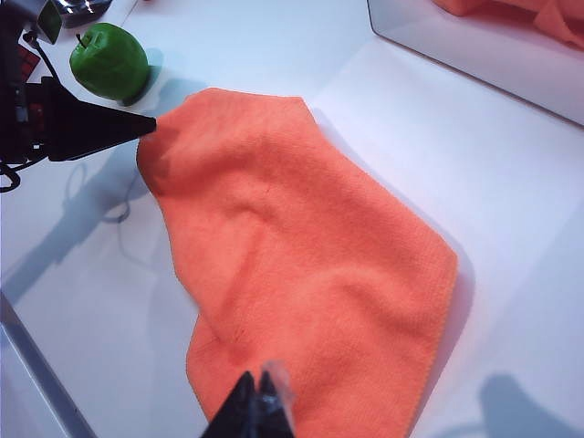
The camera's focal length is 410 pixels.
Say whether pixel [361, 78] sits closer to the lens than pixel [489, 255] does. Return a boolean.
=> False
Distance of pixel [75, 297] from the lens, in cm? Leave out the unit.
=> 40.9
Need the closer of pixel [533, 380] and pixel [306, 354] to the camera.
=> pixel [533, 380]
